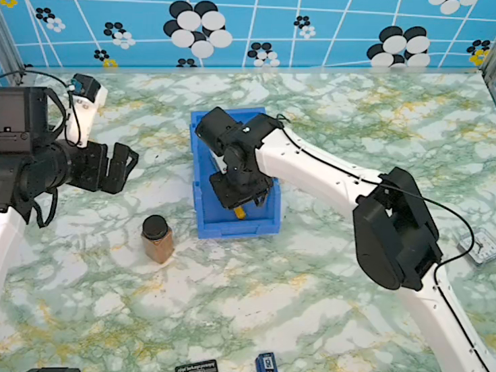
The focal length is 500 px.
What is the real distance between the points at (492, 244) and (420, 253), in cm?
40.1
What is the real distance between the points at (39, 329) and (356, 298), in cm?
55.0
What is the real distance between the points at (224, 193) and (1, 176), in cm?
45.6
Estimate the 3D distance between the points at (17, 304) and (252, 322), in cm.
41.3
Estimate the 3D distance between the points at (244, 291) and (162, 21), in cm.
63.5
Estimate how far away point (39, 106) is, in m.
0.571
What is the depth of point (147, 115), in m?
1.141
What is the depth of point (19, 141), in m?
0.542
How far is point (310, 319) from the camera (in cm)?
85.3
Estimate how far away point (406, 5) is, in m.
1.121
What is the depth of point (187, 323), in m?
0.850
